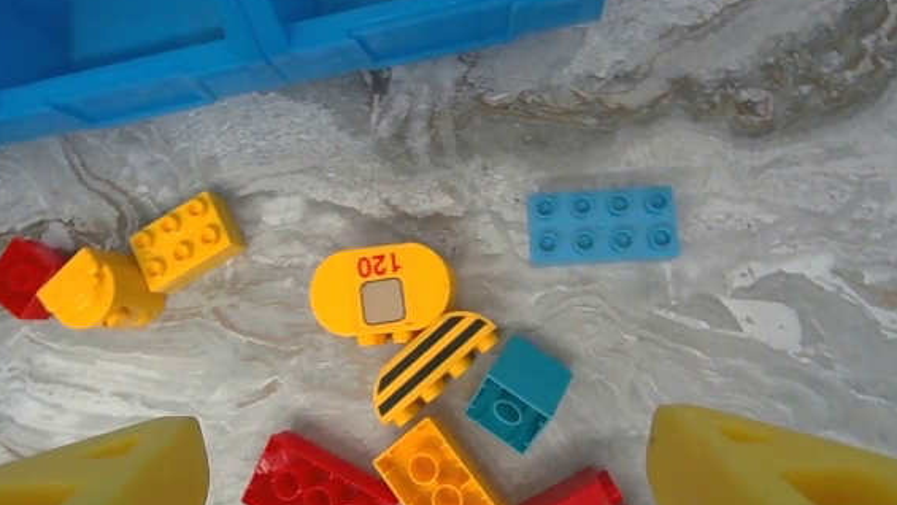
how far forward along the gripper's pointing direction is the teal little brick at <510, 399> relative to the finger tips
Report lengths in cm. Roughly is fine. roughly 13 centimetres
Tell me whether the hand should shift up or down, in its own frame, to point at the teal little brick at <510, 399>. down
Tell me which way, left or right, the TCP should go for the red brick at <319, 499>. left
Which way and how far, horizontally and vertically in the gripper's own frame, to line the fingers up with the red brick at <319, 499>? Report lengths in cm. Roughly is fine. 4 centimetres left; 16 centimetres down
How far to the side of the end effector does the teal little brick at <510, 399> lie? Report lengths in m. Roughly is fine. 0.04 metres right
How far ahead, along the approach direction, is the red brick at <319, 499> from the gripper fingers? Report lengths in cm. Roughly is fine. roughly 12 centimetres
